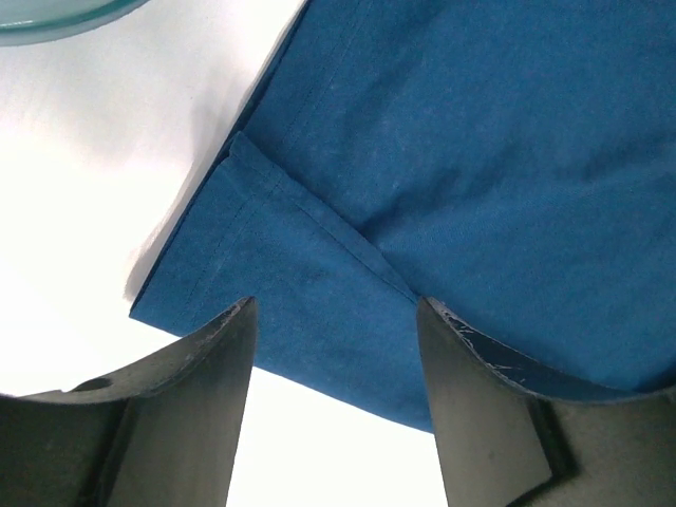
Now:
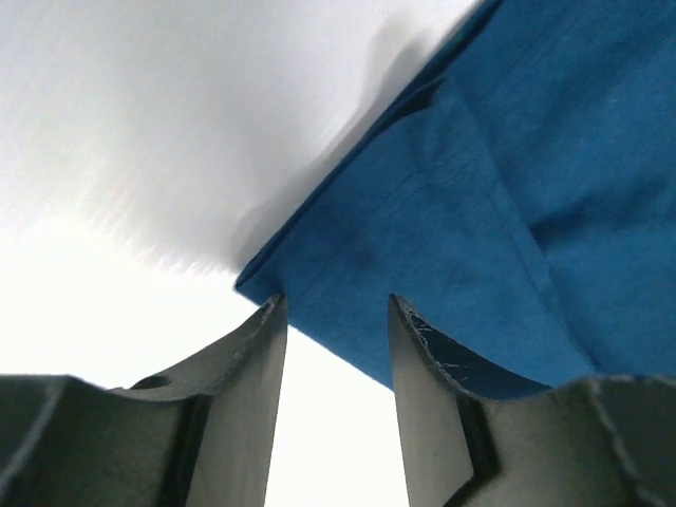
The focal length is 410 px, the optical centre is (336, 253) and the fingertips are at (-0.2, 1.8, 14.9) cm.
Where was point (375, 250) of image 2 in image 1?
[233, 267]
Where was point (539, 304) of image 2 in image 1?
[380, 283]
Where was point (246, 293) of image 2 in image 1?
[139, 318]
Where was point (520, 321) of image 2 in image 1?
[372, 300]
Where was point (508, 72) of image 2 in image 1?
[296, 118]
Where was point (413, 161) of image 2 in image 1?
[237, 195]
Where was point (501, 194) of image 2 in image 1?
[314, 206]
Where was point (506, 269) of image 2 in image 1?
[340, 261]
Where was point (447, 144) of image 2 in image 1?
[250, 179]
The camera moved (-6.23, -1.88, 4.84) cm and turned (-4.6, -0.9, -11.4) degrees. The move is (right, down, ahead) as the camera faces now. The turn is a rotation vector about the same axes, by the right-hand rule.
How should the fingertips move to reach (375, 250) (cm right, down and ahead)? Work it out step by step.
Same point in image 1: (233, 267)
Lens distortion: small
Corrected for the turn = (233, 267) rotated by (4.6, 0.9, 11.4) degrees = (242, 214)
Shift in x = 242 - 375 = -133 px
Pixels from centre = 242 - 336 = -94 px
Depth = (focal length * move right - pixels from centre * move ahead) / shift = (410 * (-6.23) - (-94) * 4.84) / (-133) = (-2554.3 - (-454.96)) / (-133) = -2099.34 / (-133) = 15.8 cm
Right of the camera = (x - centre x) * depth / focal length = (375 - 336) * 15.8 / 410 = 1.5 cm
Down from the camera = (y - centre y) * depth / focal length = (250 - 253) * 15.8 / 410 = -0.1 cm
Offset = (right, down, depth) - fingertips = (1.5, -0.1, 15.8) - (-0.2, 1.8, 14.9) = (1.7, -1.9, 0.9) cm
If I closed now, would that point be between the fingertips? no
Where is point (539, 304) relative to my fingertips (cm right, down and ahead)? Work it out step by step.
Same point in image 1: (380, 283)
Lens distortion: small
Corrected for the turn = (380, 283) rotated by (4.6, 0.9, 11.4) degrees = (383, 259)
Shift in x = 383 - 539 = -156 px
Pixels from centre = 383 - 336 = 47 px
Depth = (focal length * move right - pixels from centre * move ahead) / shift = (410 * (-6.23) - 47 * 4.84) / (-156) = (-2554.3 - 227.48) / (-156) = -2781.78 / (-156) = 17.8 cm
Right of the camera = (x - centre x) * depth / focal length = (539 - 336) * 17.8 / 410 = 8.8 cm
Down from the camera = (y - centre y) * depth / focal length = (304 - 253) * 17.8 / 410 = 2.2 cm
Offset = (right, down, depth) - fingertips = (8.8, 2.2, 17.8) - (-0.2, 1.8, 14.9) = (9.0, 0.4, 2.9) cm
If I closed now, would that point be between the fingertips? no
